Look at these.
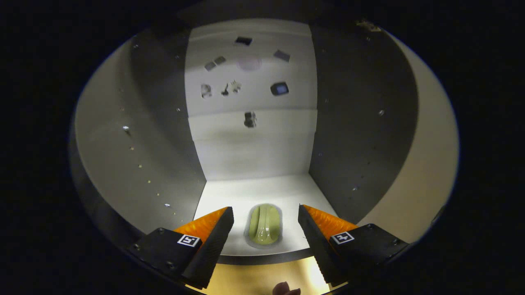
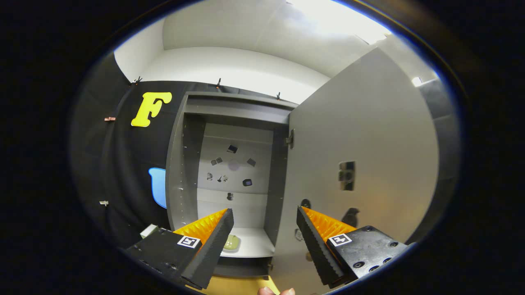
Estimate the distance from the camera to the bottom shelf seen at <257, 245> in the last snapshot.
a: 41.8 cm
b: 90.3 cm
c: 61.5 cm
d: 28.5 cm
a: 41.8 cm
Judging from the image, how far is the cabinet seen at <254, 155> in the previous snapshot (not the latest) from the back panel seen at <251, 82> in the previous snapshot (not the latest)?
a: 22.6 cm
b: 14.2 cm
a: 22.6 cm
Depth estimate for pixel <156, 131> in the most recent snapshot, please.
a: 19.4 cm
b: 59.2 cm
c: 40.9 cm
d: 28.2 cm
b: 59.2 cm
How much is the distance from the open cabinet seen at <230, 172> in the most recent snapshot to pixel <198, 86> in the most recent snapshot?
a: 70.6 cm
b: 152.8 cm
a: 70.6 cm
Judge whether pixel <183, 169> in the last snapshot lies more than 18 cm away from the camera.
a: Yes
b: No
a: Yes
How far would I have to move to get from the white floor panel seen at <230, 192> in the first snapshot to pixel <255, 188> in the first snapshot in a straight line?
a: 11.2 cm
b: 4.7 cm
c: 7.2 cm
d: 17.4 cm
c: 7.2 cm
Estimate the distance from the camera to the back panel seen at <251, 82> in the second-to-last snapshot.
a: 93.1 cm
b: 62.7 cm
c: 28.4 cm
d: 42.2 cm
c: 28.4 cm
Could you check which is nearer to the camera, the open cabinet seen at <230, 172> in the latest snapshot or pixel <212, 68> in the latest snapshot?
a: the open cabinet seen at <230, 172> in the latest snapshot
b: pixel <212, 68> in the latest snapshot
a: the open cabinet seen at <230, 172> in the latest snapshot
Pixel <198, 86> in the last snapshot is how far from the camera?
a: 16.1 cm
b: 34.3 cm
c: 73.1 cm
c: 73.1 cm
